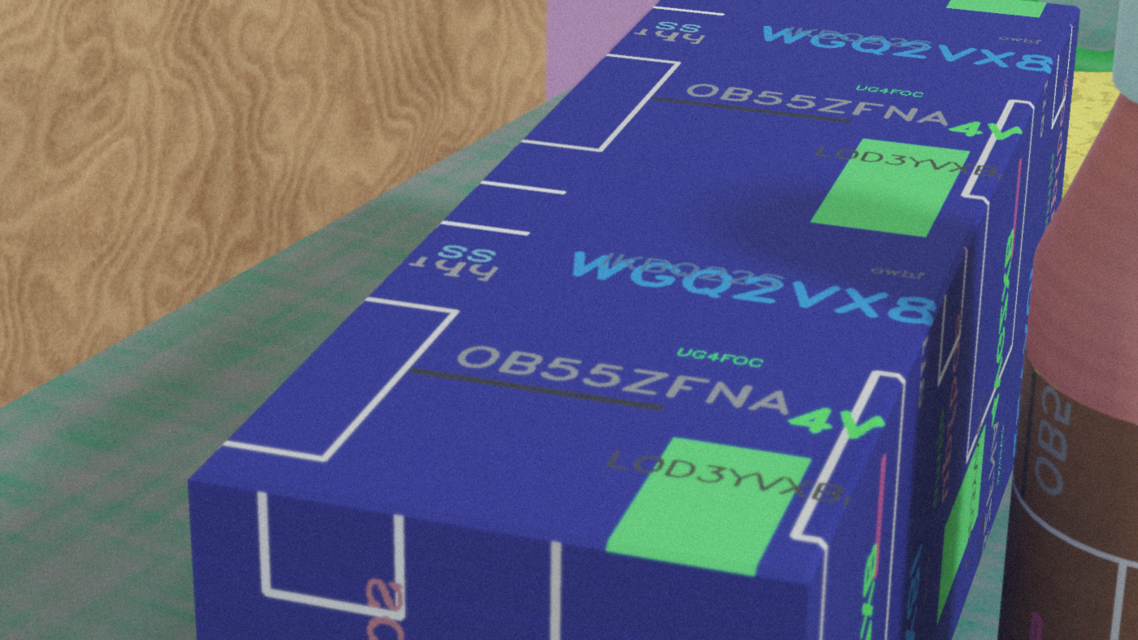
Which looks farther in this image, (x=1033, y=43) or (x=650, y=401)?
(x=1033, y=43)

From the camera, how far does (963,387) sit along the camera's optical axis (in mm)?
370

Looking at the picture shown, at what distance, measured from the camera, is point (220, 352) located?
0.495m

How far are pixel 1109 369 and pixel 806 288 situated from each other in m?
0.046

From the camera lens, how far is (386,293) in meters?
0.335

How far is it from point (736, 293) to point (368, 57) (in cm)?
48.0

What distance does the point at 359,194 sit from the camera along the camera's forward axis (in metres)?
0.816

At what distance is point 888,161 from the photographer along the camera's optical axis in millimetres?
382

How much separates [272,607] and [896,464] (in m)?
0.080

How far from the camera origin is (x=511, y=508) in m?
0.282

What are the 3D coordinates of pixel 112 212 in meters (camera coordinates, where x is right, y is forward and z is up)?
(-0.126, 0.707, 0.030)

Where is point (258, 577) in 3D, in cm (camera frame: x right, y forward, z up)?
(-3.5, 29.2, -2.9)

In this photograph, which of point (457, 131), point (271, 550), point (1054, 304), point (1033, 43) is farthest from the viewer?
point (457, 131)

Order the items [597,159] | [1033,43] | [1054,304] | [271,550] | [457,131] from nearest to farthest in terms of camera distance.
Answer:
[271,550] < [1054,304] < [597,159] < [1033,43] < [457,131]

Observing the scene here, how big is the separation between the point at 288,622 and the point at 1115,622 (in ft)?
0.341

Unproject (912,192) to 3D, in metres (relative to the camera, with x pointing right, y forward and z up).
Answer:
(0.050, 0.370, 0.018)

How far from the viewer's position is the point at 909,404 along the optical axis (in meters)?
0.321

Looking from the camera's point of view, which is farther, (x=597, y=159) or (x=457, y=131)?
(x=457, y=131)

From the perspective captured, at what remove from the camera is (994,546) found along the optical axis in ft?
1.406

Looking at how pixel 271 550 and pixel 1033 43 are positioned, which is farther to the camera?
pixel 1033 43

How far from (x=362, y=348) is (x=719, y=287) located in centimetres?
5.0

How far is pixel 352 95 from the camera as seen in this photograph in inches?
31.47

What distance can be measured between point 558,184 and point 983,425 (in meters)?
0.082
